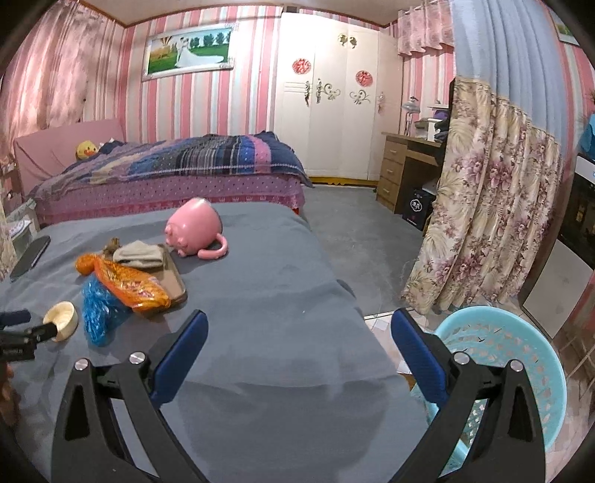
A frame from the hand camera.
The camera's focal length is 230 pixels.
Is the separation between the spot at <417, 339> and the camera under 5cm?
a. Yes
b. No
b.
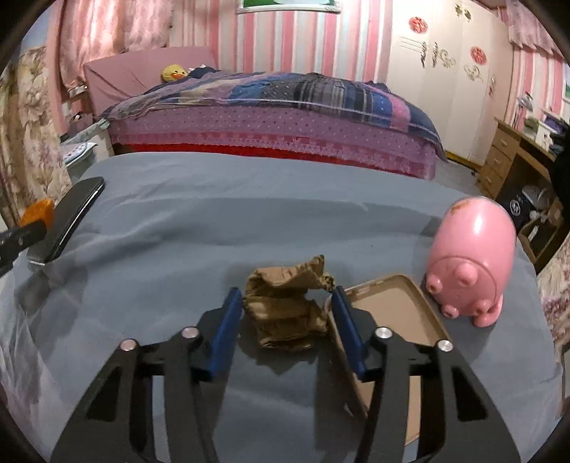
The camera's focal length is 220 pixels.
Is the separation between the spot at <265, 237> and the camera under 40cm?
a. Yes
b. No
a.
